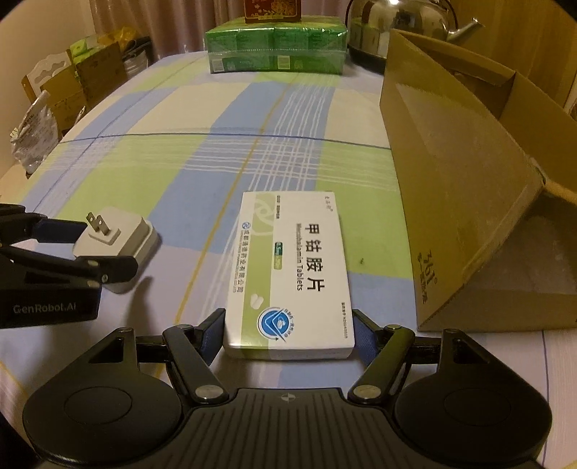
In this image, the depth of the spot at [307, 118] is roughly 31.9 centimeters.
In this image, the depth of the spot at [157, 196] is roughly 24.3 centimeters.
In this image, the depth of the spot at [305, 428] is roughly 4.7 centimeters.
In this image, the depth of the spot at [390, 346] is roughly 8.2 centimeters.
